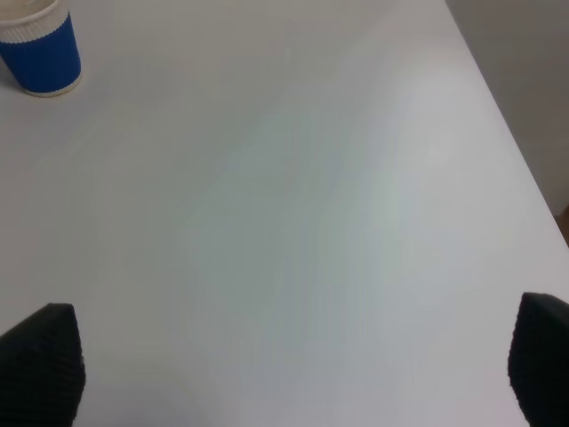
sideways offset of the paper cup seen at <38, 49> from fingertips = Left 21.2 centimetres
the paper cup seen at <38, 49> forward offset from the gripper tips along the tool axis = 38.4 centimetres
